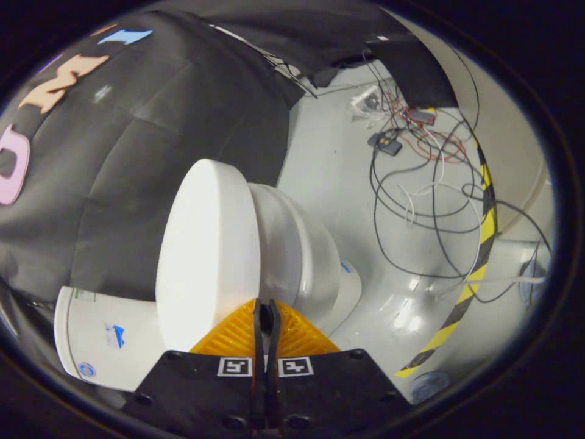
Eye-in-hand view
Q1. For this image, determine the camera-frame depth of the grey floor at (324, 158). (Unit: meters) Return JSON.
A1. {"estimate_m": 0.753}

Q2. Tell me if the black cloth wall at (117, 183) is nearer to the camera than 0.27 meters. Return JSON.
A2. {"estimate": false}

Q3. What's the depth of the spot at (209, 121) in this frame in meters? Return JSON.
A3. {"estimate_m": 0.587}

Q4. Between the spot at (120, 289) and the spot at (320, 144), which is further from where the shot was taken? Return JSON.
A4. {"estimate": "spot at (320, 144)"}

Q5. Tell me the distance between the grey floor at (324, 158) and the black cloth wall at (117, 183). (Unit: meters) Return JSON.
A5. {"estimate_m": 0.742}

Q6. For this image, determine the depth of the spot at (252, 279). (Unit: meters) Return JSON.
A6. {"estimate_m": 0.133}

